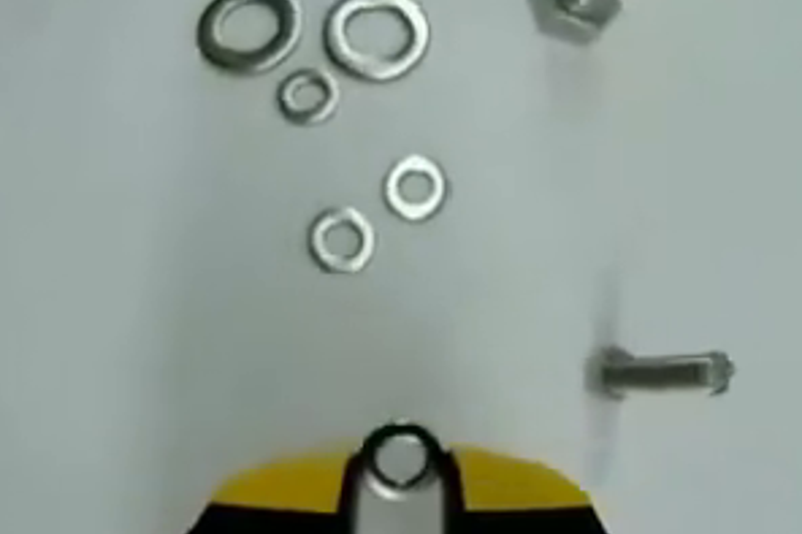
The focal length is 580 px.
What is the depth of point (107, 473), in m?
0.144
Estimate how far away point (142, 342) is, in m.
0.155
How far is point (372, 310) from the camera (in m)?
0.160
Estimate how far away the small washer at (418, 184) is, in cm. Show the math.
Physical size ~ 2.0 cm
Edges: (392, 211), (438, 165)
Size in the image = sqrt((438 - 392)**2 + (211 - 165)**2) = 65 px
Depth = focal length * physical size / size in the image = 580 * 2.0 / 65 = 17.8 cm
